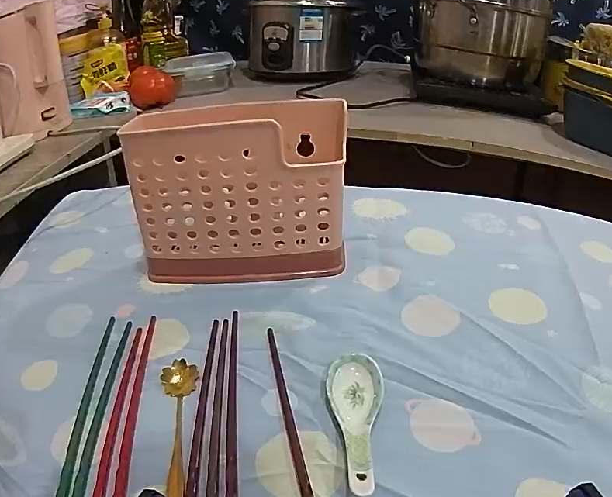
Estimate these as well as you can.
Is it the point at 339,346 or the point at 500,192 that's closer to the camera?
the point at 339,346
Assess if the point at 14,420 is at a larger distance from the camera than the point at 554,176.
no
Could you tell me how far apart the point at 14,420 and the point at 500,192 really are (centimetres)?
~83 centimetres
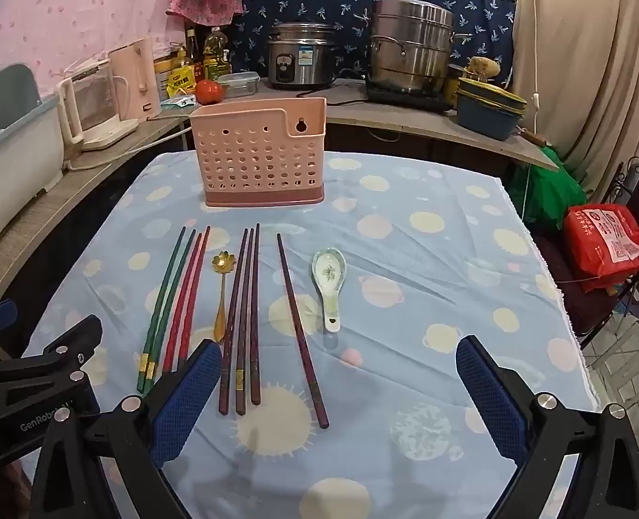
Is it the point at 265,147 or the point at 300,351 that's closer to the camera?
the point at 300,351
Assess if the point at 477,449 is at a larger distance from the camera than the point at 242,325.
no
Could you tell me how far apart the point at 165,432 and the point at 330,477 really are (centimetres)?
~17 centimetres
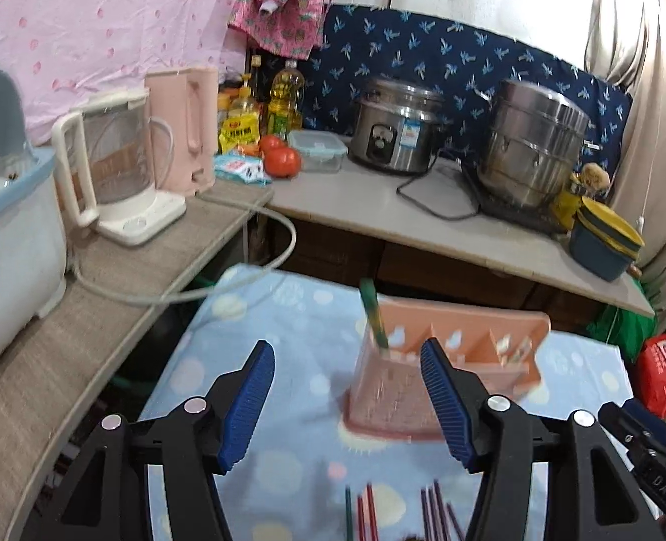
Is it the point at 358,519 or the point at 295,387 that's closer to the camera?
the point at 358,519
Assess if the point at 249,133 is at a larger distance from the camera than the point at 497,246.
yes
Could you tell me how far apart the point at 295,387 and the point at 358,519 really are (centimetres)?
~17 centimetres
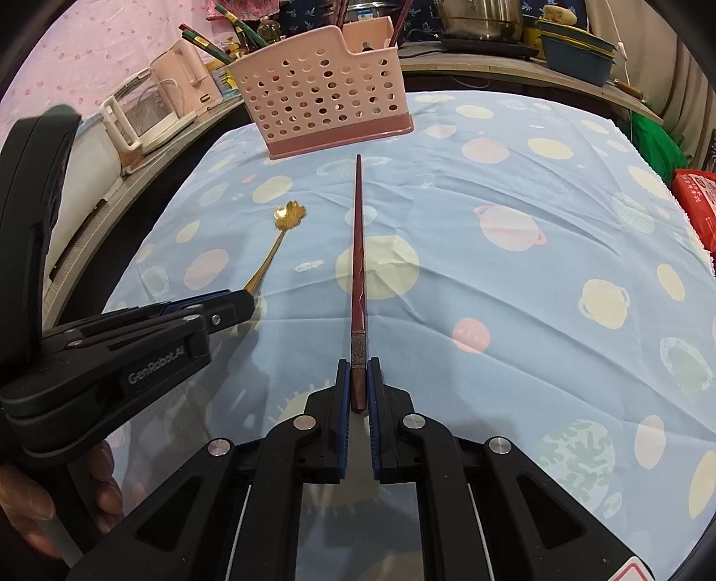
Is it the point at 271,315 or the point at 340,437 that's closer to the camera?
the point at 340,437
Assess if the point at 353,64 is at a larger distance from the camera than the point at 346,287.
yes
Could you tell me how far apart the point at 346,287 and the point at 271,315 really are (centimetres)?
~5 centimetres
